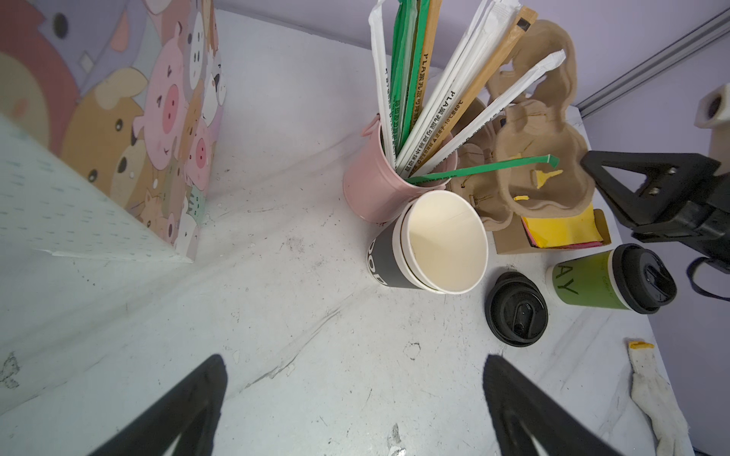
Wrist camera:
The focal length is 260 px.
- Say how far the tool tip is from the lid at column 515, row 311. (in cm)
- About 35.0 cm.
- Forward distance along the approach axis, fingertips to the green paper cup (cm)?
- About 20.9 cm.
- Could you tell me how far to the left or right the green paper cup is from the fingers (cm)?
- Right 34.6 cm.
